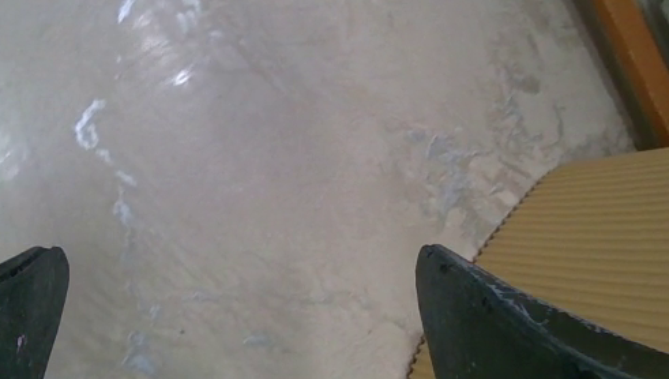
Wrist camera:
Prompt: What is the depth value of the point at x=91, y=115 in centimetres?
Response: 21 centimetres

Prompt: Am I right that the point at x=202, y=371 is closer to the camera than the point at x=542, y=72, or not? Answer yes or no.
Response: yes

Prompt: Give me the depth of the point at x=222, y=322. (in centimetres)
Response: 23 centimetres

